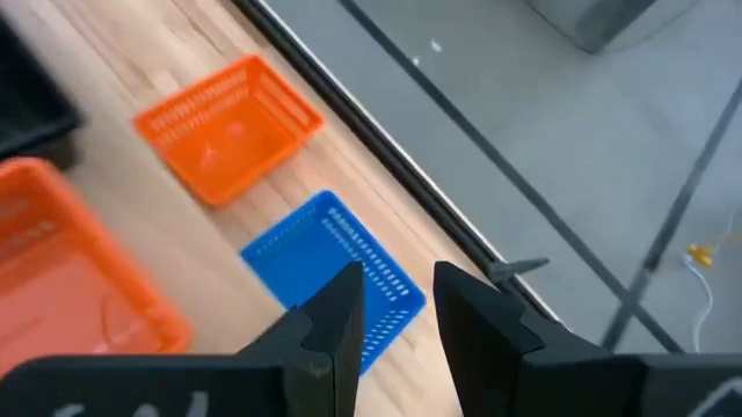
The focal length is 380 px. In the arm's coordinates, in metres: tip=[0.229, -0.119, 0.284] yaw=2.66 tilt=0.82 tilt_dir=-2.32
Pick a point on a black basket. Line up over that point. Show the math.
Black basket: pixel (29, 121)
Spot straight below the gripper: (293, 348)
Gap right in the picture: about -0.193 m
Gap up in the picture: about 0.118 m
Picture right, in the arm's axes = (cos(yaw), sin(yaw)) = (cos(2.66), sin(2.66)) = (-0.886, 0.463)
Picture up, in the arm's axes = (-sin(yaw), cos(yaw)) = (-0.463, -0.886)
Move = gap right * picture right + gap up * picture up = -0.193 * (-0.886, 0.463) + 0.118 * (-0.463, -0.886) = (0.116, -0.194) m
Goal = tip + move = (0.229, -0.119) + (0.116, -0.194) = (0.345, -0.313) m
Length of the move = sqrt(0.116^2 + (-0.194)^2) = 0.226 m
Lined up before the move (within 0.02 m)? 0.226 >= 0.02, so no
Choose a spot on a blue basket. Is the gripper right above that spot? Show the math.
Blue basket: pixel (320, 239)
Spot straight below the gripper: (293, 348)
Gap right in the picture: about 0.019 m
Gap up in the picture: about 0.117 m
Picture right, in the arm's axes = (cos(yaw), sin(yaw)) = (cos(2.66), sin(2.66)) = (-0.886, 0.463)
Picture up, in the arm's axes = (-sin(yaw), cos(yaw)) = (-0.463, -0.886)
Move = gap right * picture right + gap up * picture up = 0.019 * (-0.886, 0.463) + 0.117 * (-0.463, -0.886) = (-0.071, -0.095) m
Goal = tip + move = (0.229, -0.119) + (-0.071, -0.095) = (0.158, -0.214) m
Length of the move = sqrt((-0.071)^2 + (-0.095)^2) = 0.119 m
Lined up (within 0.02 m)? 0.119 >= 0.02, so no
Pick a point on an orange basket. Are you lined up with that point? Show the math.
Orange basket: pixel (225, 131)
Spot straight below the gripper: (293, 348)
Gap right in the picture: about -0.101 m
Gap up in the picture: about 0.236 m
Picture right, in the arm's axes = (cos(yaw), sin(yaw)) = (cos(2.66), sin(2.66)) = (-0.886, 0.463)
Picture up, in the arm's axes = (-sin(yaw), cos(yaw)) = (-0.463, -0.886)
Move = gap right * picture right + gap up * picture up = -0.101 * (-0.886, 0.463) + 0.236 * (-0.463, -0.886) = (-0.020, -0.256) m
Goal = tip + move = (0.229, -0.119) + (-0.020, -0.256) = (0.209, -0.375) m
Length of the move = sqrt((-0.020)^2 + (-0.256)^2) = 0.257 m
Lined up (within 0.02 m)? 0.257 >= 0.02, so no
